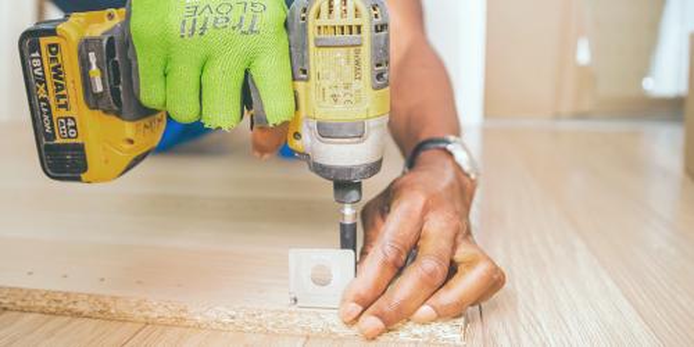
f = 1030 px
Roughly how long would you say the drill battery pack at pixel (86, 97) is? 11.8cm
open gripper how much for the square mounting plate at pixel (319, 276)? 4.3cm
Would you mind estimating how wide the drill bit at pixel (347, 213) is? 1.0cm
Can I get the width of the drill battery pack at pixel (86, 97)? 7.5cm
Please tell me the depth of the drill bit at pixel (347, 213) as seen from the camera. 70.2cm
